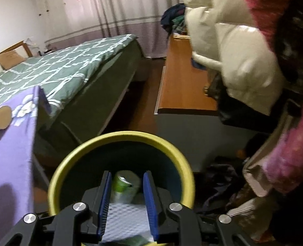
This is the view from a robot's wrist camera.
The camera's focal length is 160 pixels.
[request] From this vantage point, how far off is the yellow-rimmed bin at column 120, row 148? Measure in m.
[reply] Somewhere near 0.32 meters.
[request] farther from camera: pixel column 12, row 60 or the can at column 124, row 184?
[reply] Pixel column 12, row 60 lies farther out.
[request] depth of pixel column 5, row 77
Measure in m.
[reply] Pixel column 5, row 77 sits about 1.51 meters away.
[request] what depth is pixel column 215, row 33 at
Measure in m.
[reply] Its depth is about 0.25 meters.
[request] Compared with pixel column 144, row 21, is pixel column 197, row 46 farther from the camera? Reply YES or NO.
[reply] NO
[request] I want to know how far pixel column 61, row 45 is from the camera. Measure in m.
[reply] 2.75 meters.
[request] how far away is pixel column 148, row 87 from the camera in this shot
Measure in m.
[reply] Pixel column 148, row 87 sits about 2.01 meters away.
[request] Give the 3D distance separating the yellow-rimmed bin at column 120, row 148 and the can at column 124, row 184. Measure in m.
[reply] Approximately 0.08 meters.
